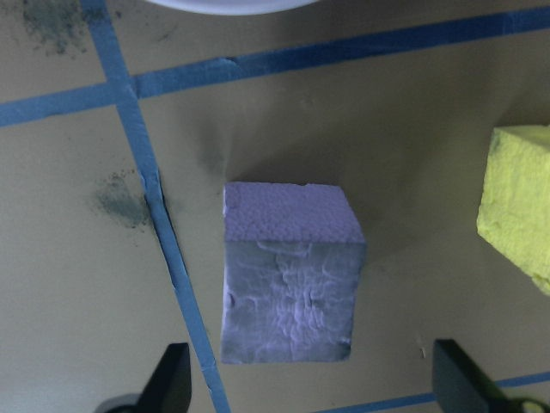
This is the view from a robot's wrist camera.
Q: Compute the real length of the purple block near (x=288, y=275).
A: ~8.2 centimeters
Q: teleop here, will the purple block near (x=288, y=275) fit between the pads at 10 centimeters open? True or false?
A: true
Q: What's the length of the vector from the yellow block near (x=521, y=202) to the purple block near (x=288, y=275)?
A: ~11.4 centimeters
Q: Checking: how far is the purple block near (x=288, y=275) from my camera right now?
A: ~15.7 centimeters
